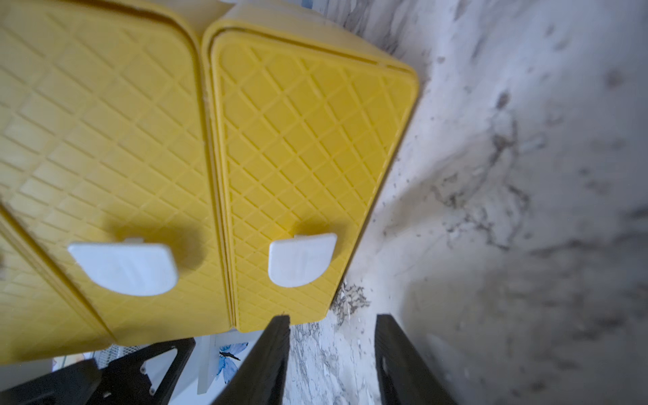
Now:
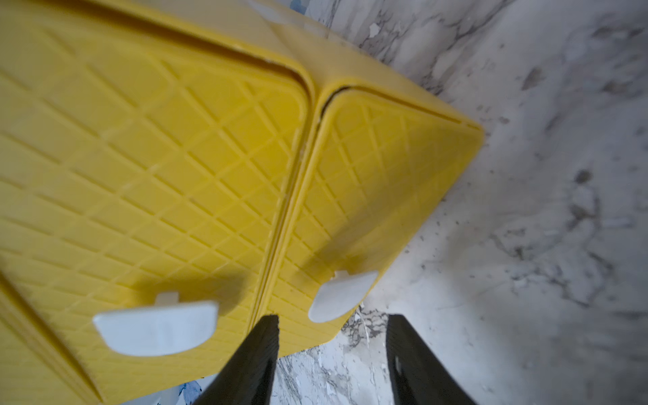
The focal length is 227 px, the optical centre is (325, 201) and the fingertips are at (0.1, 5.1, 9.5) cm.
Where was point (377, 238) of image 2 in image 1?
[325, 198]
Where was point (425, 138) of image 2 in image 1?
[333, 80]
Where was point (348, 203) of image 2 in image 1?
[275, 156]
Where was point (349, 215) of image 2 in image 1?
[282, 169]
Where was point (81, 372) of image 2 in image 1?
[89, 306]
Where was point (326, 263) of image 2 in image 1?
[278, 223]
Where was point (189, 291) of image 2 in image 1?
[151, 238]
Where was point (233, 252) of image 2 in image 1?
[178, 202]
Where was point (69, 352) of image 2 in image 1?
[73, 285]
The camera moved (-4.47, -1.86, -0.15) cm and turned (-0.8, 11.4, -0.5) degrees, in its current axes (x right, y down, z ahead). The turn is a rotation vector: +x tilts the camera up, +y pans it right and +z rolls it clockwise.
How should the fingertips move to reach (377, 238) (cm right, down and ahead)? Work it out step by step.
Match in image 1: (325, 198)
Lens distortion: small
With the camera's turn undone = (325, 198) rotated by (0.8, -11.4, 0.5) degrees = (279, 195)
Parallax in x = 279 − 377 = -98 px
Pixels from centre = 279 − 325 = -46 px
Depth = (focal length × move right − pixels from centre × move ahead) / parallax = (227 × (-4.47) − (-46) × (-0.15)) / (-98) = (-1014.69 − 6.9) / (-98) = -1021.59 / (-98) = 10.4 cm
Right of the camera = (x − centre x) × depth / focal length = (377 − 325) × 10.4 / 227 = 2.4 cm
Down from the camera = (y − centre y) × depth / focal length = (238 − 201) × 10.4 / 227 = 1.7 cm
From the fingertips = (right, down, depth) − fingertips = (2.4, 1.7, 10.4) − (0.1, 5.1, 9.5) = (2.3, -3.4, 0.9) cm
Between the fingers? no
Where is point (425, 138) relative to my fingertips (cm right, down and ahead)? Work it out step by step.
Match in image 1: (333, 80)
Lens distortion: small
With the camera's turn undone = (333, 80) rotated by (0.8, -11.4, 0.5) degrees = (288, 74)
Parallax in x = 288 − 425 = -137 px
Pixels from centre = 288 − 325 = -37 px
Depth = (focal length × move right − pixels from centre × move ahead) / parallax = (227 × (-4.47) − (-37) × (-0.15)) / (-137) = (-1014.69 − 5.55) / (-137) = -1020.24 / (-137) = 7.4 cm
Right of the camera ≈ 3.3 cm
Down from the camera ≈ -1.9 cm
From the fingertips = (right, down, depth) − fingertips = (3.3, -1.9, 7.4) − (0.1, 5.1, 9.5) = (3.2, -7.0, -2.1) cm
Between the fingers? no
